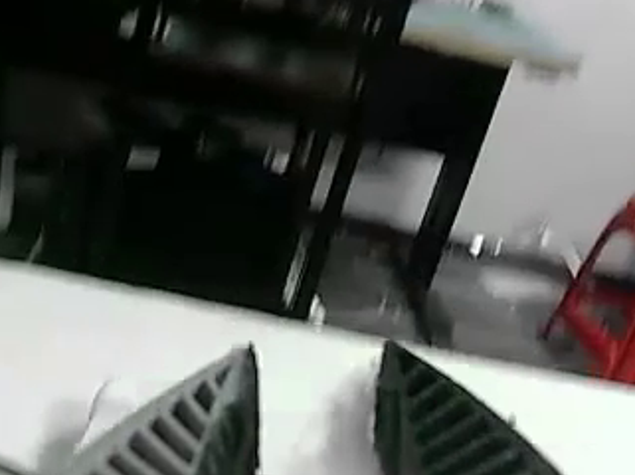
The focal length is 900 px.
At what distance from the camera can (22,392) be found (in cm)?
36.7

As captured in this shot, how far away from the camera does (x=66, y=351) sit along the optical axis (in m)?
0.396

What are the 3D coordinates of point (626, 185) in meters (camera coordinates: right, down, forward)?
(0.750, -0.129, 2.205)

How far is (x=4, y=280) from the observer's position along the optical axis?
0.423m

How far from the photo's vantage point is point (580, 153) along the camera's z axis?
217.6 centimetres

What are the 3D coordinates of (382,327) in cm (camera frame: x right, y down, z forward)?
(12.6, 17.4, 175.5)

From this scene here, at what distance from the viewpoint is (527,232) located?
2.278m

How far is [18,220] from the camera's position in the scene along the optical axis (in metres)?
1.558

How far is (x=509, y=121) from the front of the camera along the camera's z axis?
7.064 ft

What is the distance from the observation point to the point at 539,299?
202.8 cm

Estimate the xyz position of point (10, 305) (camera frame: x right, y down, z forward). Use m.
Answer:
(-0.140, 0.031, 0.409)

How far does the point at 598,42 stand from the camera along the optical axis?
2055mm
